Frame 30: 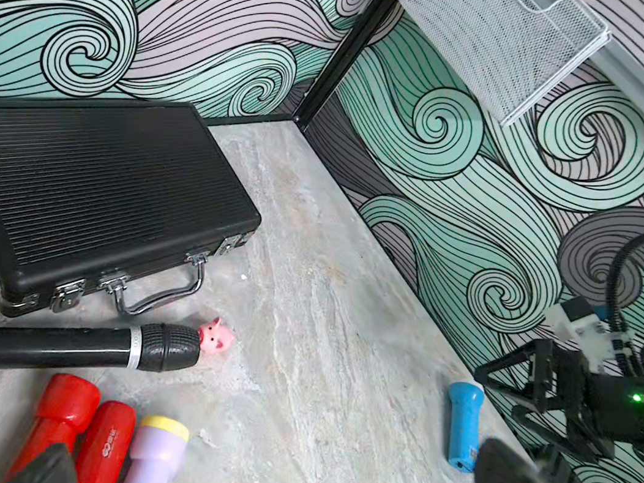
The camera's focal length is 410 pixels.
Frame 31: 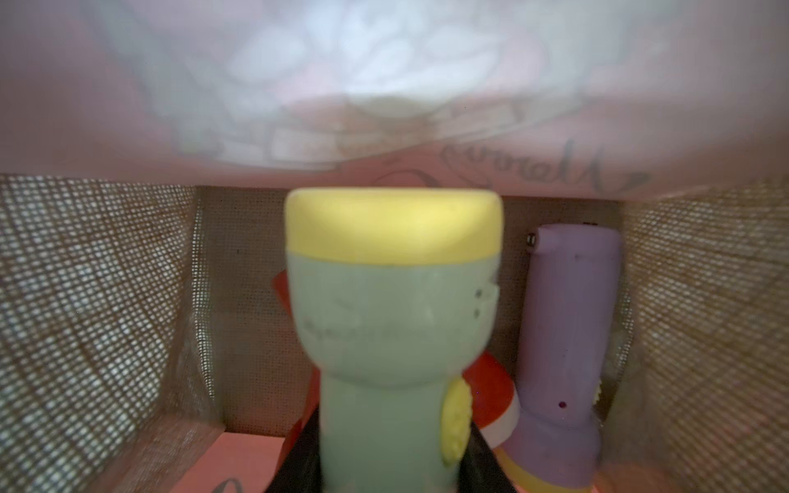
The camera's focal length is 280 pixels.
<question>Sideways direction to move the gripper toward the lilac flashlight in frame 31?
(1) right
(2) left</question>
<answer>(1)</answer>
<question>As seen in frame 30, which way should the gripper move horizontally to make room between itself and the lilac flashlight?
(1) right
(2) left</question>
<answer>(1)</answer>
